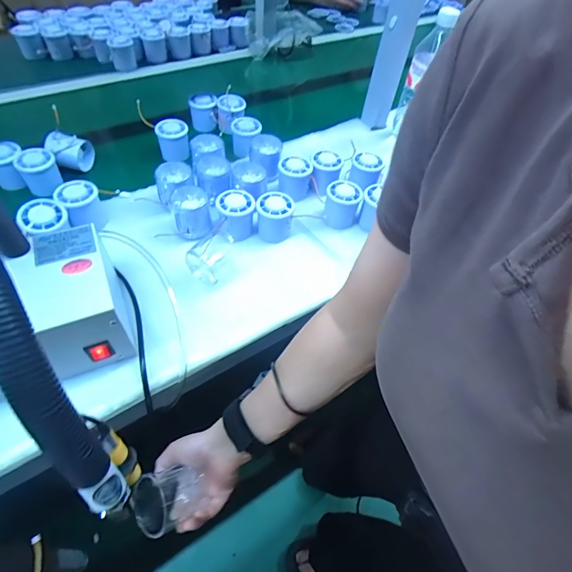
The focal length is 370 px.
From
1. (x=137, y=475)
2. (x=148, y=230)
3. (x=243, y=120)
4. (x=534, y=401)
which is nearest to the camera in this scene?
(x=534, y=401)

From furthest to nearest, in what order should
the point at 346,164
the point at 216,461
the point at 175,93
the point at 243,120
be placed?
1. the point at 175,93
2. the point at 243,120
3. the point at 346,164
4. the point at 216,461

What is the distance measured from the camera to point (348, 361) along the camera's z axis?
33.8 centimetres

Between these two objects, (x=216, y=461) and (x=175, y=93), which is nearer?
(x=216, y=461)

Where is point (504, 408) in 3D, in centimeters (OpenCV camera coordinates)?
(9.0, 5.0, 15.0)

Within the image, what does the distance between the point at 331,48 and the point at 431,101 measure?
3.673 ft

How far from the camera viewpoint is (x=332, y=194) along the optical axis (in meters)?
0.57

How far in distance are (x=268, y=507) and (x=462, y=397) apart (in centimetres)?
102.1

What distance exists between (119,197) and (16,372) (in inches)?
16.75

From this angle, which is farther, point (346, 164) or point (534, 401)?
point (346, 164)

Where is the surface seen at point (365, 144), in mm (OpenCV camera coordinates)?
(169, -303, 782)

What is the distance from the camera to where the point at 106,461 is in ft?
0.89

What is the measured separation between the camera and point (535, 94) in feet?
0.48

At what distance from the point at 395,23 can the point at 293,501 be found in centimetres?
114.8

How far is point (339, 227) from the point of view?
60.6cm

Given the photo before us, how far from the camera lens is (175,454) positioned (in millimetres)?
403

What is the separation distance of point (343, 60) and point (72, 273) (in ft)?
3.53

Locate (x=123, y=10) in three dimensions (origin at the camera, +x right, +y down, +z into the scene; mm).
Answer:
(-434, -735, 977)

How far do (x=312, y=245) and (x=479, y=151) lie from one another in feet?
1.45

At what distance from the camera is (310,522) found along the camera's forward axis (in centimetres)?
99.7

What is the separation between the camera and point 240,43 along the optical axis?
39.59 inches

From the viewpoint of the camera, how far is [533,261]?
0.441 feet

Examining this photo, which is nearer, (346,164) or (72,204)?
(72,204)
